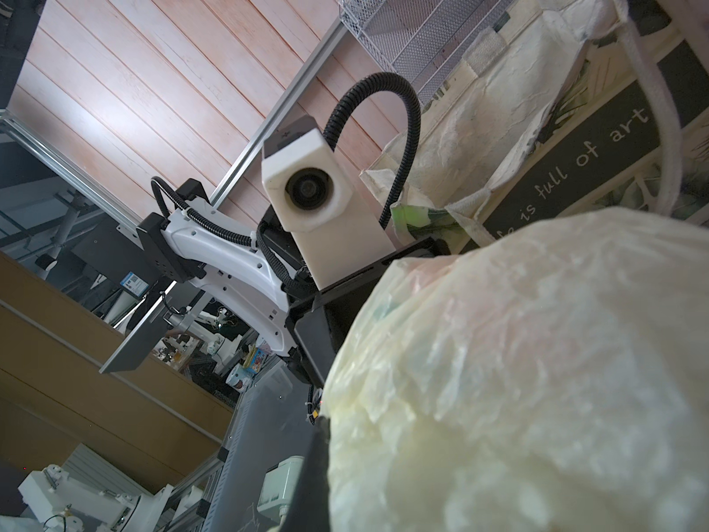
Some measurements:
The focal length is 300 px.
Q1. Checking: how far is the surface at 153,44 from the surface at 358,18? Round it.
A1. Best guess: 46 cm.

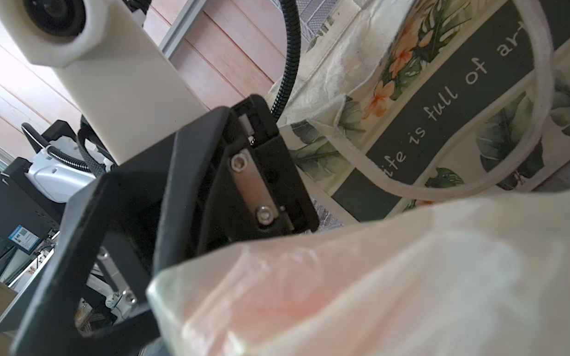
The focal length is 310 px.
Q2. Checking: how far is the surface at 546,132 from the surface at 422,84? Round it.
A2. Best guess: 12 cm.

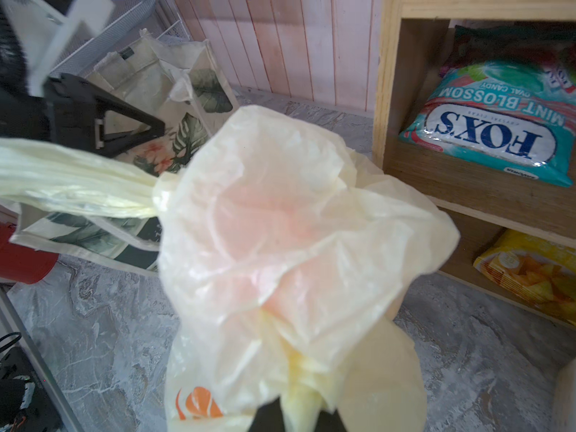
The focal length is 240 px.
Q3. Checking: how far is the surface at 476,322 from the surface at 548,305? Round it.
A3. Best guess: 7 cm.

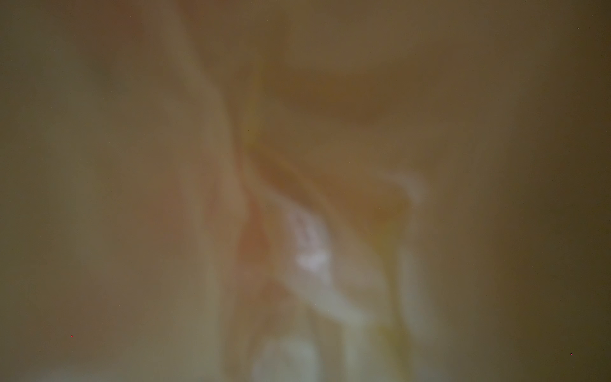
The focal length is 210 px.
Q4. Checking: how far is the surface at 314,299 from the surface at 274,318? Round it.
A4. Best guess: 3 cm.

